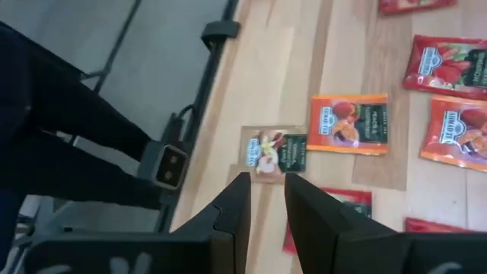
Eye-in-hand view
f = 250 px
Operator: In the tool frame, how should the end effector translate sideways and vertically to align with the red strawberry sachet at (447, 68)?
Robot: right 190 mm, up 36 mm
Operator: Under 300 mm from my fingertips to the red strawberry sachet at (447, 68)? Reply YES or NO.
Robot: YES
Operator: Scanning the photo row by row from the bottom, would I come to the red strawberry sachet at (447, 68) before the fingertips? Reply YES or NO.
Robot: NO
